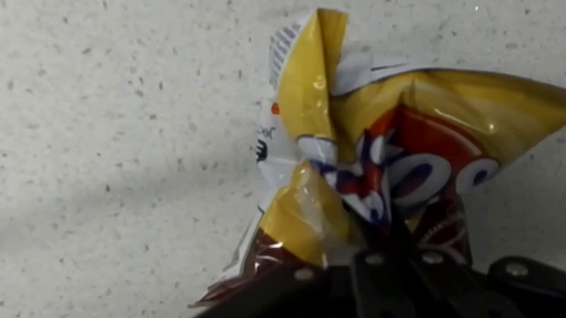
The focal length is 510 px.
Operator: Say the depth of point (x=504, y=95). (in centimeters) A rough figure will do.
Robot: 14 cm
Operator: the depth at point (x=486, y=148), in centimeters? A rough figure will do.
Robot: 14 cm
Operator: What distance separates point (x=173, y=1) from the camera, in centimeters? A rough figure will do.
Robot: 19 cm
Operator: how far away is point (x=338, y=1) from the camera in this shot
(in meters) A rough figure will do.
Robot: 0.19 m
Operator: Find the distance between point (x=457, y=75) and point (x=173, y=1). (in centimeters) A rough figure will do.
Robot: 10 cm
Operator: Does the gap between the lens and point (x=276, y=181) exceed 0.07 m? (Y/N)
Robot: Y
